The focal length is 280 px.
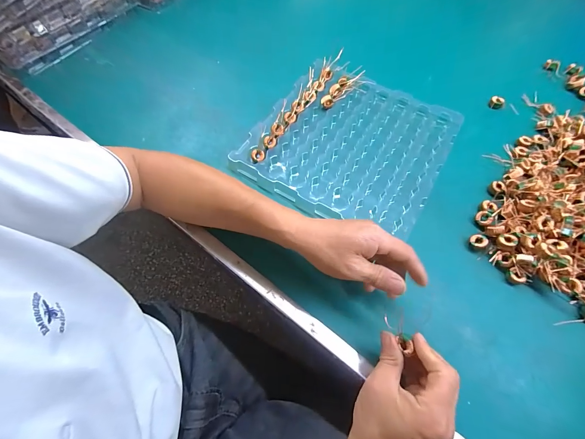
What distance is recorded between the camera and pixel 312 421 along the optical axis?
0.38 metres

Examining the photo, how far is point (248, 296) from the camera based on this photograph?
101.4 cm

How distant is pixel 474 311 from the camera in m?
0.35

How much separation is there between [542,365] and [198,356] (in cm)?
43.4

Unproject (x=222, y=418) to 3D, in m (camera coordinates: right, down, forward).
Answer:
(-0.102, 0.289, 0.400)

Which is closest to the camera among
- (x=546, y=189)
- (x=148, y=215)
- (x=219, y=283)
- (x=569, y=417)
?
(x=569, y=417)

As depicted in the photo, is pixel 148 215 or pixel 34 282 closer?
pixel 34 282

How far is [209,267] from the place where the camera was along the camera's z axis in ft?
3.54

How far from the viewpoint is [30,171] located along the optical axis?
8.91 inches

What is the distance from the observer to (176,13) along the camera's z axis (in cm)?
63.0

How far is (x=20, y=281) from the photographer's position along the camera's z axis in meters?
0.22

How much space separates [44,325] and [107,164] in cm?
16.0

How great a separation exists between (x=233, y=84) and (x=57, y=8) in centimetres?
35.1

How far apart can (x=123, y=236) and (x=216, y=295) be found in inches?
18.40

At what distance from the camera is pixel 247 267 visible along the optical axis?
36.4 centimetres

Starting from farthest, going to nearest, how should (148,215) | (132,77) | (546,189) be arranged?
(148,215) > (132,77) > (546,189)

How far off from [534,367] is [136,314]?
0.48 m

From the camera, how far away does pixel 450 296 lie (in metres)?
0.36

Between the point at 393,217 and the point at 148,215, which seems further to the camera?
the point at 148,215

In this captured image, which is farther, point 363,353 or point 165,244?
point 165,244

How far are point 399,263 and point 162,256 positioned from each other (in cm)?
103.0

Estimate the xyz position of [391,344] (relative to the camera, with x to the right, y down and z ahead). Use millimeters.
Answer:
(102, 128, 284)

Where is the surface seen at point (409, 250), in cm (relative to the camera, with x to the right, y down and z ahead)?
(12.3, 3.2, 29.0)
